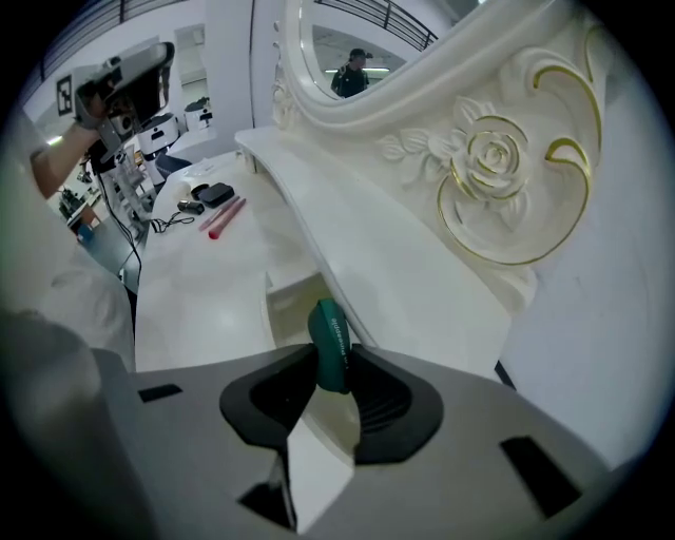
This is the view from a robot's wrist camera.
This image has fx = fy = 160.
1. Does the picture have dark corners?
Yes, the corners are black because of the round, wide-angle view of the lens.
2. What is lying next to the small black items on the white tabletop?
Pink brush-like sticks are lying next to the small black items.
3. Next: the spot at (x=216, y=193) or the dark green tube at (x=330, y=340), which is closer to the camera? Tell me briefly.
The dark green tube is in front.
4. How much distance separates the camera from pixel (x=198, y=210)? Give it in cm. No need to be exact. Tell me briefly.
I'd estimate 25 centimetres.
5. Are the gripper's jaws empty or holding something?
The gripper's jaws are holding something.
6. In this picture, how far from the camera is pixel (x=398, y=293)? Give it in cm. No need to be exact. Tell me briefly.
Roughly 12 centimetres from the viewpoint.
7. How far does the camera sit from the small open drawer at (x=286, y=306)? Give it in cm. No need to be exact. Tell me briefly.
Estimated at 16 centimetres.
